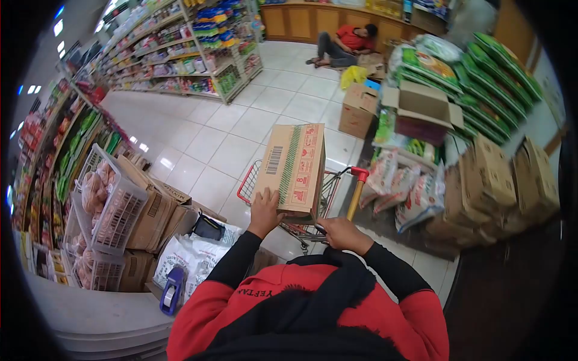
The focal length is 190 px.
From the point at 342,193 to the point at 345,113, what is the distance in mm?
697

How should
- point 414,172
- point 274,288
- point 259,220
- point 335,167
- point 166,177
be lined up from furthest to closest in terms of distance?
point 166,177, point 335,167, point 414,172, point 259,220, point 274,288

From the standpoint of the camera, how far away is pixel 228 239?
0.765m

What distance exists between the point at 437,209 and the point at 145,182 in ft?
4.741

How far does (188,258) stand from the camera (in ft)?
2.000

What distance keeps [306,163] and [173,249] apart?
64.3 cm

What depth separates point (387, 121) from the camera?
118.8cm

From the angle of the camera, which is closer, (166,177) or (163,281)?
(163,281)

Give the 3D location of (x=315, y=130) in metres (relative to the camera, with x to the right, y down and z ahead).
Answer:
(0.087, -0.172, 0.664)

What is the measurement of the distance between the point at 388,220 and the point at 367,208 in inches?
8.55

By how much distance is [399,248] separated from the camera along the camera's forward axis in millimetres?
1220

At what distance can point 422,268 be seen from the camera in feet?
3.415

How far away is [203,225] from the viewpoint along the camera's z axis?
2.475 feet

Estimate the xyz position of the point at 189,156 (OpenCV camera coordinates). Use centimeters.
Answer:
(-119.1, -24.8, 191.1)

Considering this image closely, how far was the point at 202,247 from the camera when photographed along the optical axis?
679 mm

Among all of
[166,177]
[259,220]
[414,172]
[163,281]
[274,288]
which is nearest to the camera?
[274,288]

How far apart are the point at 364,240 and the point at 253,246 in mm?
278

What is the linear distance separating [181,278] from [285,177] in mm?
552

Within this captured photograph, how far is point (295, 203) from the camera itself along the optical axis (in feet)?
1.809

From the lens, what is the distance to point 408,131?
1.073m

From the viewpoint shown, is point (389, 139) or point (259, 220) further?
point (389, 139)

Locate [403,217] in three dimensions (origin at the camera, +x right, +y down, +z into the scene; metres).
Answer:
(0.842, 0.307, 1.192)

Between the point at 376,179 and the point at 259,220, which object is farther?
the point at 376,179
